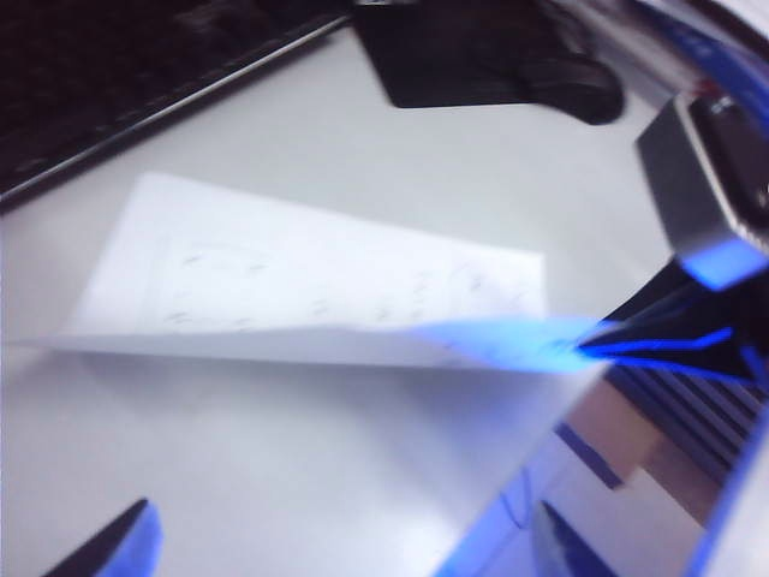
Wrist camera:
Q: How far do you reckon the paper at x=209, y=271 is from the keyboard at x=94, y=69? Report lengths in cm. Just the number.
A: 15.7
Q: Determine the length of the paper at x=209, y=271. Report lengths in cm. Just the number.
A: 29.9
